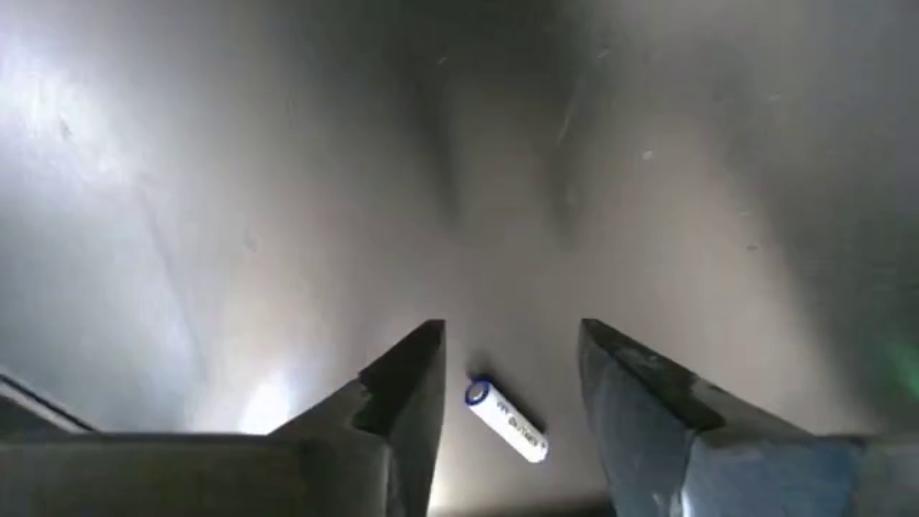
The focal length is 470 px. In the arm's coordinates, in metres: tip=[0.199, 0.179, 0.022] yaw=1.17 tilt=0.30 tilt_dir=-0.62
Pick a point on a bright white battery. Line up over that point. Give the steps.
Bright white battery: at (486, 401)
Spot straight below the gripper: (507, 270)
Gap right in the image ≈ -0.005 m
Gap up in the image ≈ -0.055 m
Image right, in the arm's axes = (cos(yaw), sin(yaw)) = (cos(1.17), sin(1.17)) = (0.390, 0.921)
Image up, in the arm's axes = (-sin(yaw), cos(yaw)) = (-0.921, 0.390)
Move = gap right * image right + gap up * image up = -0.005 * (0.390, 0.921) + (-0.055) * (-0.921, 0.390) = (0.049, -0.026) m
Goal = tip + move = (0.199, 0.179) + (0.049, -0.026) = (0.248, 0.153) m
Length of the move = sqrt(0.049^2 + (-0.026)^2) = 0.055 m
Lined up before moving (within 0.02 m)? 0.055 >= 0.02, so no
